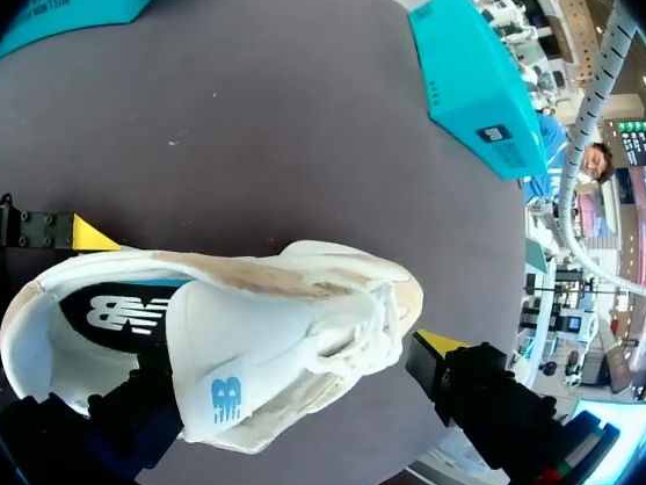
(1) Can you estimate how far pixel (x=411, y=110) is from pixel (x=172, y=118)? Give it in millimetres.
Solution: around 292 millimetres
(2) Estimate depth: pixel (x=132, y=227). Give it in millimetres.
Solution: around 135 millimetres
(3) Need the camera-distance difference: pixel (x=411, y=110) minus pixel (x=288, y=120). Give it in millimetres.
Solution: around 91 millimetres
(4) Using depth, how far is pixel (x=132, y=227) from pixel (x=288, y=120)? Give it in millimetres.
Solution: around 157 millimetres
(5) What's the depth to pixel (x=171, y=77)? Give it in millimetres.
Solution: around 140 millimetres
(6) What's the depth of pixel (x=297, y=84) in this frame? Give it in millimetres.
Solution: around 201 millimetres
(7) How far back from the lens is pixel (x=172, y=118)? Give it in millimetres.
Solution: around 146 millimetres
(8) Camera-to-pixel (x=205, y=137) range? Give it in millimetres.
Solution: around 162 millimetres
